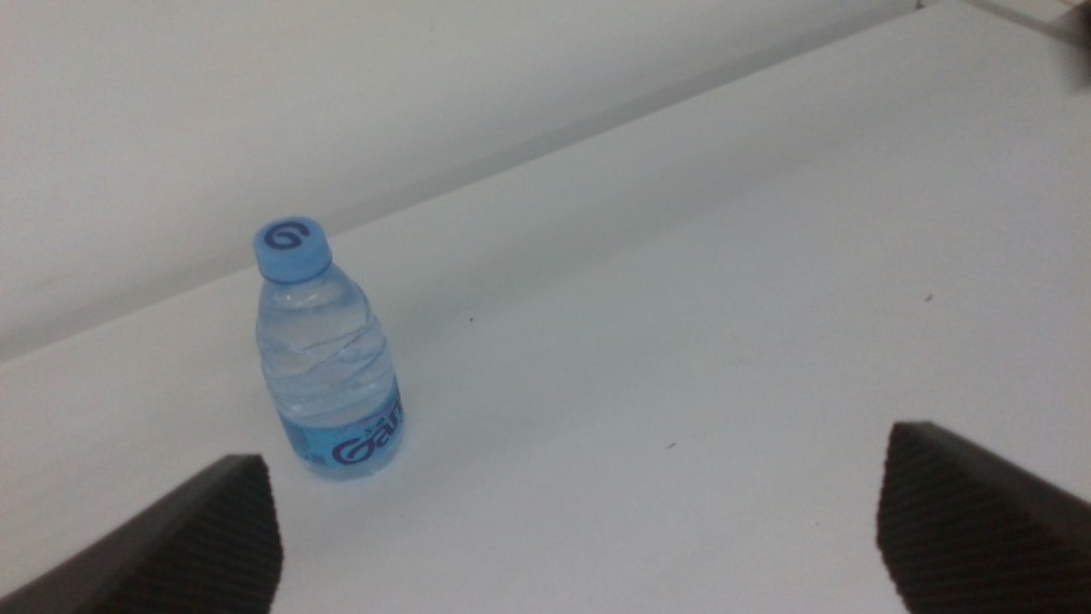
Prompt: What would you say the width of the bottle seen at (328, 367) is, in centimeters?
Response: 6.3

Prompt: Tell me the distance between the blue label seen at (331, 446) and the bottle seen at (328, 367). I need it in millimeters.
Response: 60

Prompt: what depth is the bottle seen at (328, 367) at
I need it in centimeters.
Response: 38.6

